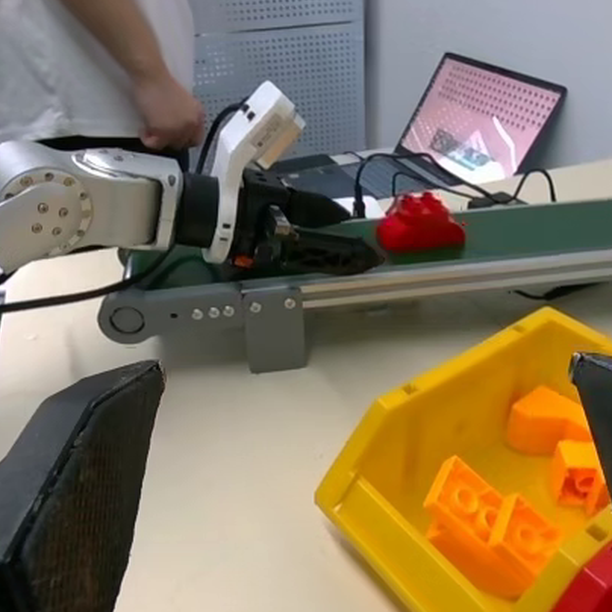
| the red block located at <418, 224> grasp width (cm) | 5.5 |
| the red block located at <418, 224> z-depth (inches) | 17.1 |
